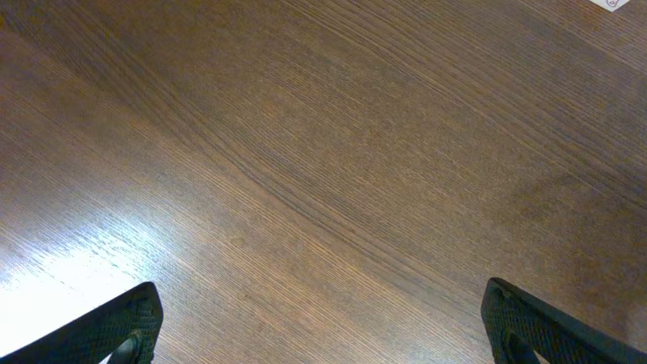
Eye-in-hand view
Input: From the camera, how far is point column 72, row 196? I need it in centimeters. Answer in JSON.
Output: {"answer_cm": 34.3}
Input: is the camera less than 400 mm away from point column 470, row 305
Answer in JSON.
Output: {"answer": true}
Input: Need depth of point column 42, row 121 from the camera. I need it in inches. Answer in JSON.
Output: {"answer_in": 13.7}
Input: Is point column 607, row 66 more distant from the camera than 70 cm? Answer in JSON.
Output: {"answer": false}
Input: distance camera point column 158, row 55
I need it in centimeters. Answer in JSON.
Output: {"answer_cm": 33.3}
